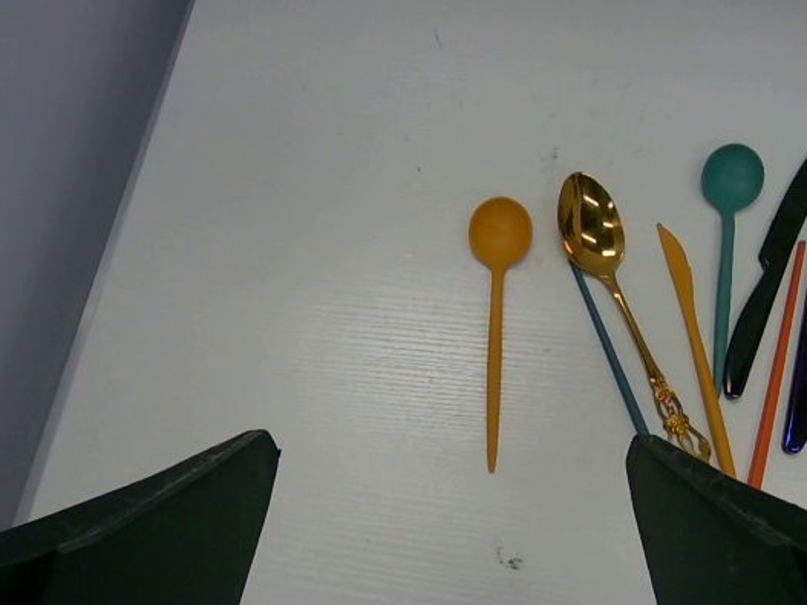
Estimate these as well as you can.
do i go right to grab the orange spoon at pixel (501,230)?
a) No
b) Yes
b

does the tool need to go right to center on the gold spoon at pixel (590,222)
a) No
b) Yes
b

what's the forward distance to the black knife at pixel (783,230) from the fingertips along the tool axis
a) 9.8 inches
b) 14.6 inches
a

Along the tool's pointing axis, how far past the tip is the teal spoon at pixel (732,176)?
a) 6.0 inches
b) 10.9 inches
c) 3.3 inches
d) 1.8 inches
b

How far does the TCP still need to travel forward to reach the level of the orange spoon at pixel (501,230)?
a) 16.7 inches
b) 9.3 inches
b

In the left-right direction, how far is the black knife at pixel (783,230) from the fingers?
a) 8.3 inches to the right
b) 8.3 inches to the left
a

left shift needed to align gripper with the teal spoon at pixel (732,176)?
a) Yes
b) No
b

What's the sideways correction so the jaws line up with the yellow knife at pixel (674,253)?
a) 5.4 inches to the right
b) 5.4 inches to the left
a

